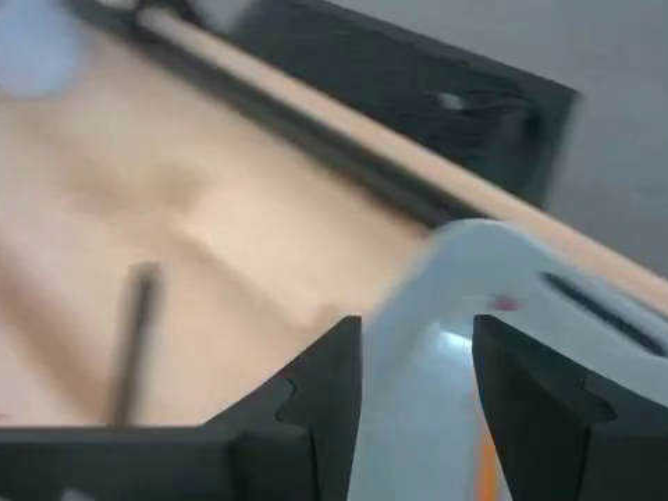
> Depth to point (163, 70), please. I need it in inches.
Approx. 15.9 inches
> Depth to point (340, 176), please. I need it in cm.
Approx. 30.9 centimeters
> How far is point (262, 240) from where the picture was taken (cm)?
Approx. 30.8 centimeters
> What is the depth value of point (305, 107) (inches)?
Approx. 12.7 inches
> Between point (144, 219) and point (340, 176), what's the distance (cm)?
Approx. 15.1 centimeters
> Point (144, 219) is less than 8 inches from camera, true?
No
